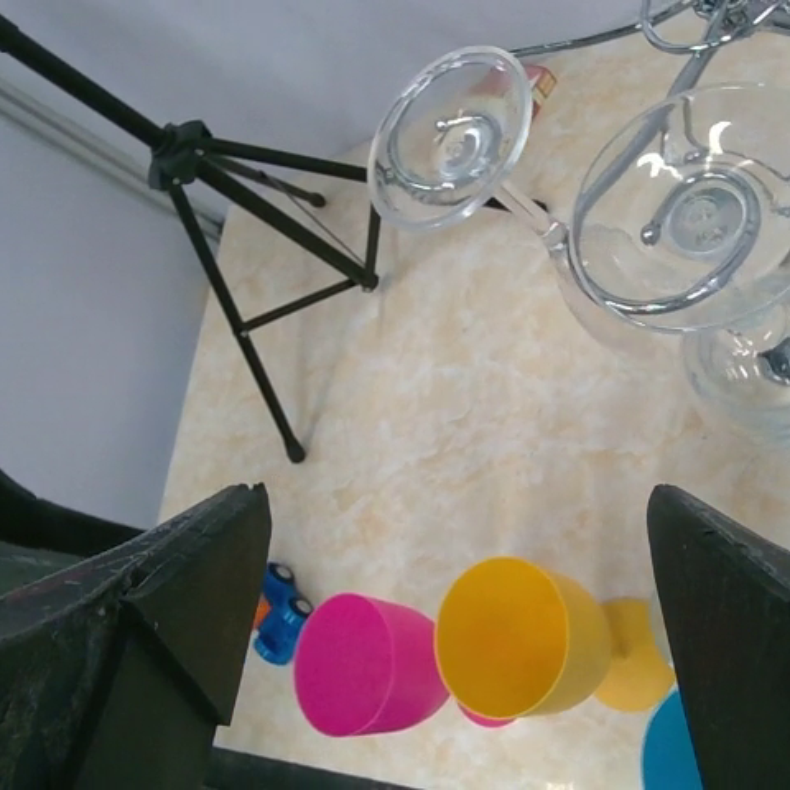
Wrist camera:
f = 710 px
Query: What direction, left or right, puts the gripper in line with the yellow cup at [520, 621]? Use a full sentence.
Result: To grasp the yellow cup at [520, 621], the jaws have to slide right.
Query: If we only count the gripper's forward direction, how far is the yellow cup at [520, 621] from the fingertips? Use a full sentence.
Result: Moving straight along its axis, the tool tip reaches the level of the yellow cup at [520, 621] after 0.08 m.
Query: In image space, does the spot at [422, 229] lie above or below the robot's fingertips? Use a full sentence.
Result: In the picture, the spot at [422, 229] is above the robot's fingertips.
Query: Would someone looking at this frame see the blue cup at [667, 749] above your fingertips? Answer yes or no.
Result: No.
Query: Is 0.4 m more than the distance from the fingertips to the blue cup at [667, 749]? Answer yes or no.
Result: yes
